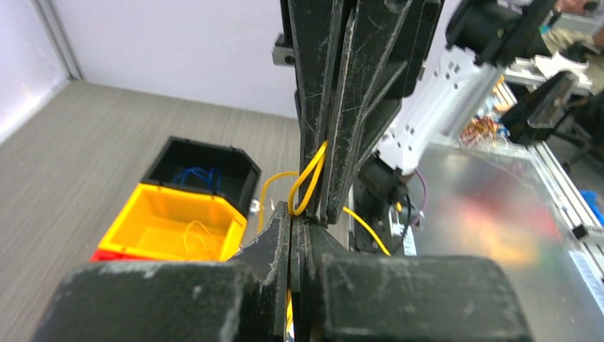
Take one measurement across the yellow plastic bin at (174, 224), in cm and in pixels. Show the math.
Real size: about 18.8 cm
Opposite edges: (118, 215), (242, 237)
Size in pixels = sqrt((242 - 118)^2 + (237 - 215)^2) = 126 px
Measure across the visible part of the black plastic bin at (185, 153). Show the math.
Real size: about 18.2 cm
Opposite edges: (158, 155), (256, 187)
Size in pixels = sqrt((256 - 158)^2 + (187 - 155)^2) = 103 px
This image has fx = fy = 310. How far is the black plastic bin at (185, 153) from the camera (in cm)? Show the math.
Distance = focal length * real size / size in pixels = 310 * 18.2 / 103 = 54.8 cm
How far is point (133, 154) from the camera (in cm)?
63.8
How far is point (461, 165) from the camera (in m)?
0.769
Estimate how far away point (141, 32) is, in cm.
71.1
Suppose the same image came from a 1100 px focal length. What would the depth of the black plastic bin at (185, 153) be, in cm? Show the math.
Distance = focal length * real size / size in pixels = 1100 * 18.2 / 103 = 194.4 cm
